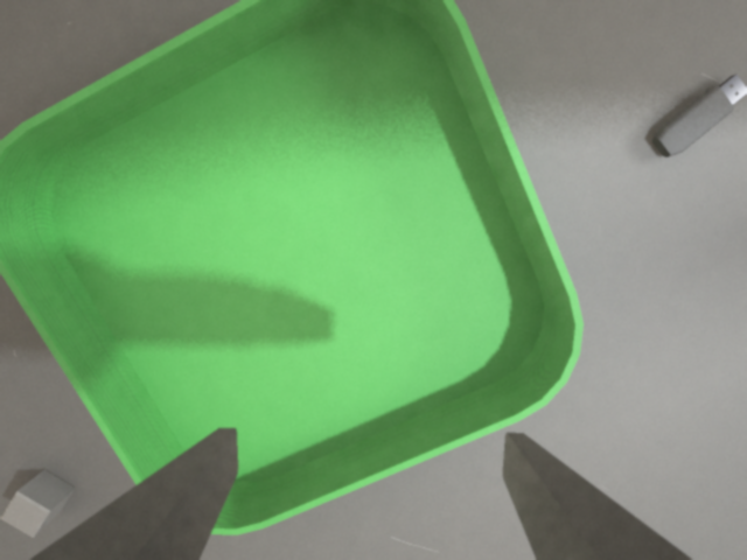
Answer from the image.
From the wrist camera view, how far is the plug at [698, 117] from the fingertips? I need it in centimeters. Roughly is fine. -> 24
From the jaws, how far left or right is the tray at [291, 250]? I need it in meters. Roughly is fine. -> 0.05 to the left
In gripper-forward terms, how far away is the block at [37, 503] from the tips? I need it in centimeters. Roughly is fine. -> 11
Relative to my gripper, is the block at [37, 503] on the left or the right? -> left
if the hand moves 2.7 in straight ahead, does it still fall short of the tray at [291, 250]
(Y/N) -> Y
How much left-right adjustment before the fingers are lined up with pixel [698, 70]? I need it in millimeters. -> 179 to the right
